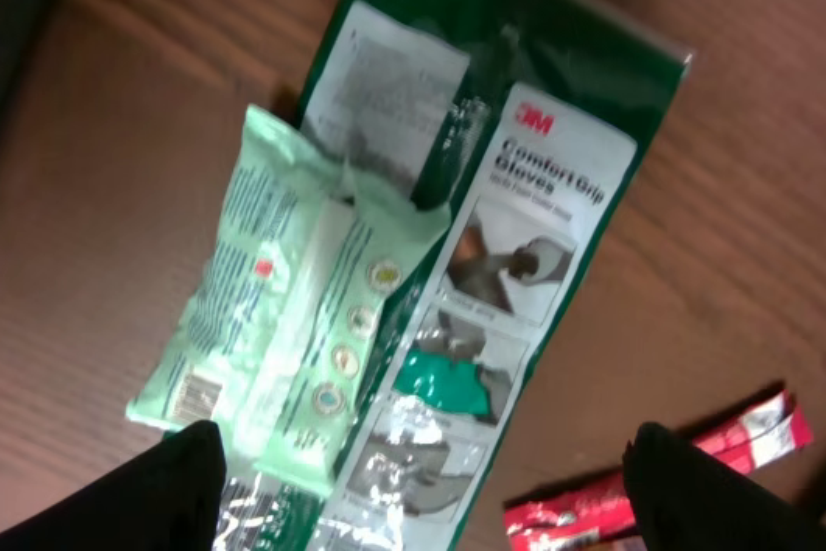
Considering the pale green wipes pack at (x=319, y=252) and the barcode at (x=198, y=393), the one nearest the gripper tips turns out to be the pale green wipes pack.
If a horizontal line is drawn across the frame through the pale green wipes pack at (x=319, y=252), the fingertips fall below it.
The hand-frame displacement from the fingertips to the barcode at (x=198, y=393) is 81 mm to the left, 48 mm down and 74 mm forward.
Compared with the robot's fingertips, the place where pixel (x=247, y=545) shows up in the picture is lower.
